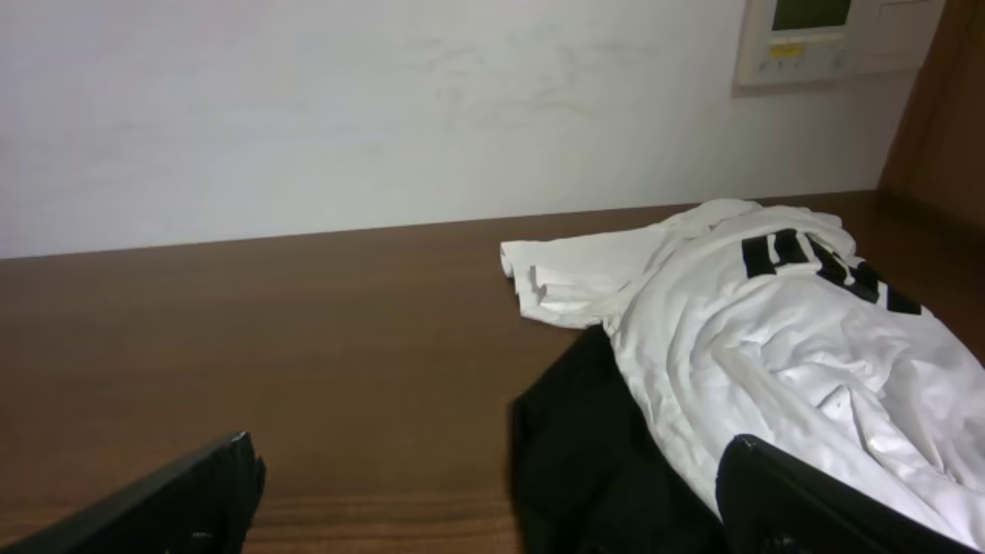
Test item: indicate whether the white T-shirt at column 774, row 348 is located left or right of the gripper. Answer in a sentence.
Aligning the TCP with the white T-shirt at column 774, row 348 requires a shift to the right.
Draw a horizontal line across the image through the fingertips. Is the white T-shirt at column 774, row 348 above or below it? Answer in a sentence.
The white T-shirt at column 774, row 348 appears above the fingertips in the image.
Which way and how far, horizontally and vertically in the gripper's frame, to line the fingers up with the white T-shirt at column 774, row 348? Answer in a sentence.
The gripper should go 18.9 centimeters to the right and 11.0 centimeters down.
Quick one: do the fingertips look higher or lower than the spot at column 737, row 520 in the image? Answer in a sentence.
The fingertips are higher in the image.
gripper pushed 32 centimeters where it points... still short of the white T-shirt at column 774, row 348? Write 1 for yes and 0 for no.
0
